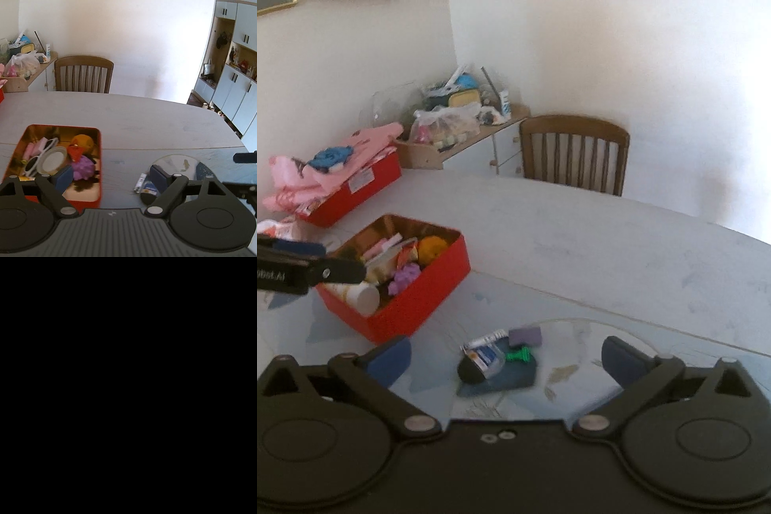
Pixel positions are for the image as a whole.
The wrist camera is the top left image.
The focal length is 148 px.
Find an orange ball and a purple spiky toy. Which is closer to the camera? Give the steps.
Orange ball: at (82, 141), depth: about 31.4 cm
Purple spiky toy: at (83, 167), depth: about 27.4 cm
Depths: 27.4 < 31.4
Closer to the camera: purple spiky toy
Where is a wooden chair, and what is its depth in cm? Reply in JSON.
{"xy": [84, 60], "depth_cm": 103.1}
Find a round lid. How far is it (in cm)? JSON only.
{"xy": [54, 161], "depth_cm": 28.4}
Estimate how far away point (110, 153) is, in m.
0.379
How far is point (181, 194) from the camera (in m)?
0.077
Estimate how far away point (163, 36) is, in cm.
98.2
